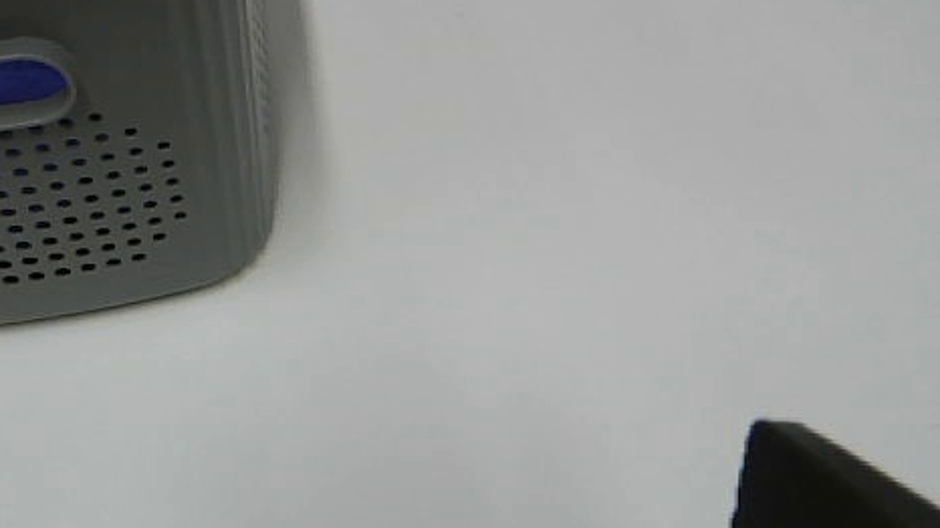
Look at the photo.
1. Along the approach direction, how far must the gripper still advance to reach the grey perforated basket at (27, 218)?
25.8 cm
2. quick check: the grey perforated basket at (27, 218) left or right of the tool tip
left
